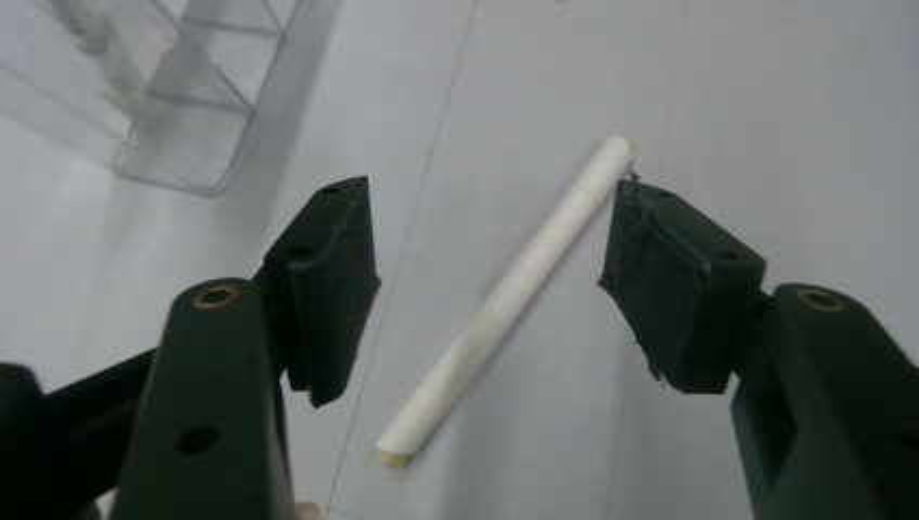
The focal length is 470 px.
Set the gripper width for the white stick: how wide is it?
1.3 cm.
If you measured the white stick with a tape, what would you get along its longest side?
14.7 cm.
